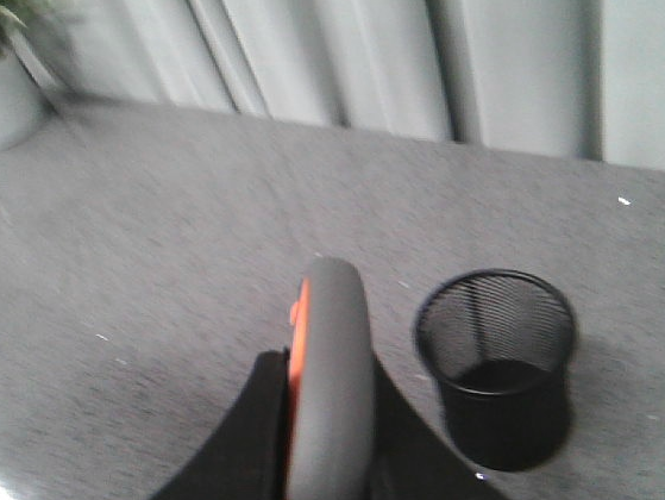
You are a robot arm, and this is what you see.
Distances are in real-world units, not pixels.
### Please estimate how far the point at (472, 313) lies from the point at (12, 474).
390 millimeters.

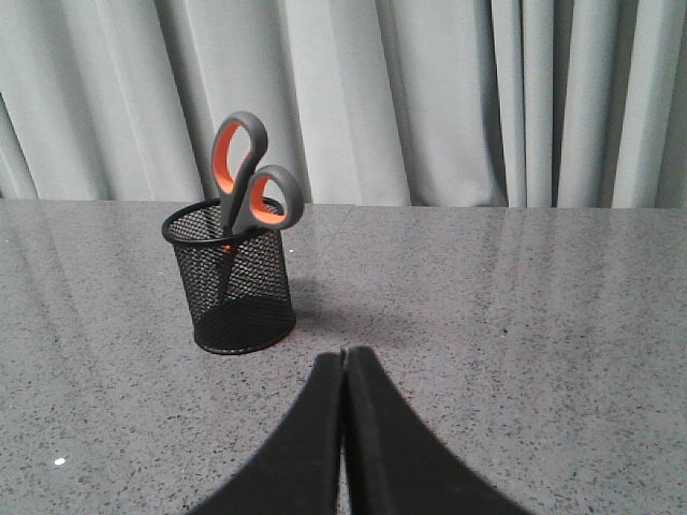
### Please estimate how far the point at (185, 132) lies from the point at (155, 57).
97 millimeters.

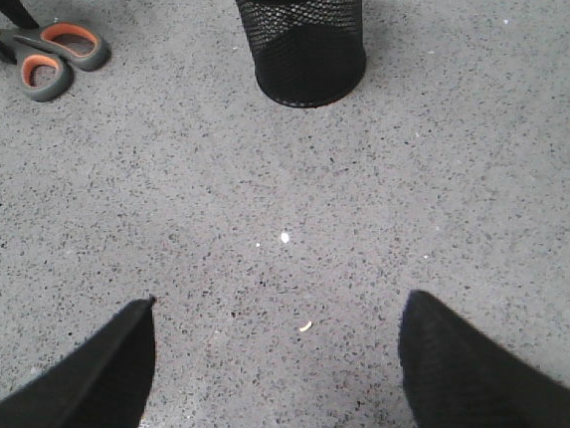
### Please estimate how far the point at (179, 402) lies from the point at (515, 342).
176 millimeters.

